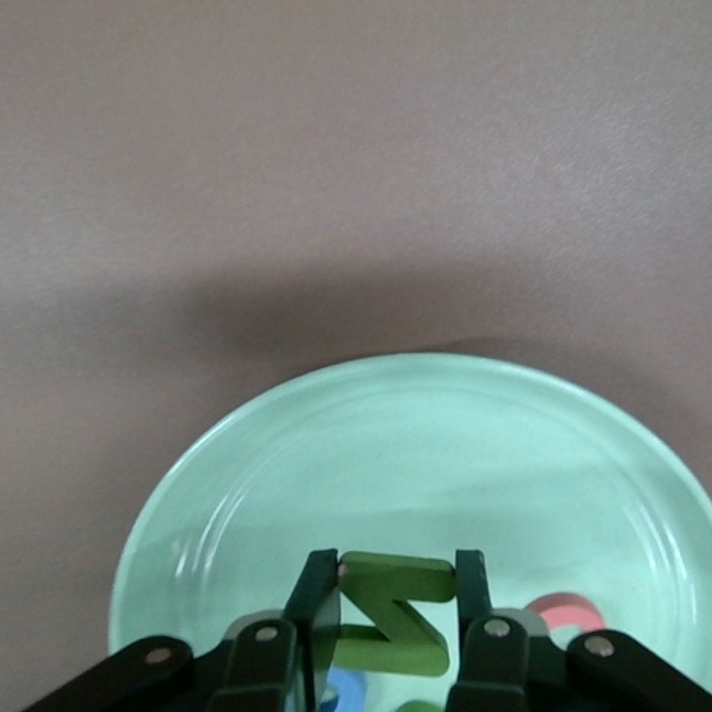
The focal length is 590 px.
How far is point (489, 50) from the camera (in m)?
0.171
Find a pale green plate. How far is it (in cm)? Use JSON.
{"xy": [411, 455], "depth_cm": 19.2}
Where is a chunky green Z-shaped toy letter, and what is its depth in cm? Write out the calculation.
Pixel: (402, 645)
Endpoints: (389, 671), (399, 556)
Apparent size = √((399 − 389)² + (671 − 556)²) = 115 px
Actual size ≈ 3.1 cm
Depth = focal length × actual size ÷ apparent size = 590 × 3.1 ÷ 115 = 15.9 cm
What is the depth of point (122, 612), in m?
0.180
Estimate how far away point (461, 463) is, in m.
0.192
